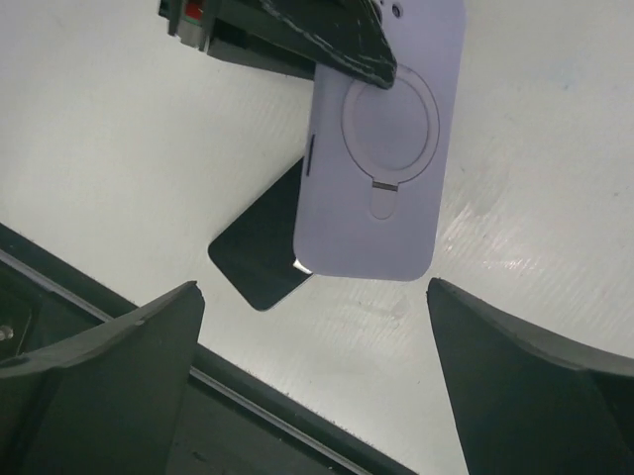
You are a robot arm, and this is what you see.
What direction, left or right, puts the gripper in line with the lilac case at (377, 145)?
right
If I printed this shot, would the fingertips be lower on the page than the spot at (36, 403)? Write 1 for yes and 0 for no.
0
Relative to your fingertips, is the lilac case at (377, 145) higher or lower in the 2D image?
higher
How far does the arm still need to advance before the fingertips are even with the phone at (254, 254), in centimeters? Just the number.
9.9
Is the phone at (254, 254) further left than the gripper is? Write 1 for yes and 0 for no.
1
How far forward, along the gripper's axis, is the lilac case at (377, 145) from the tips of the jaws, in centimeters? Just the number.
7.6
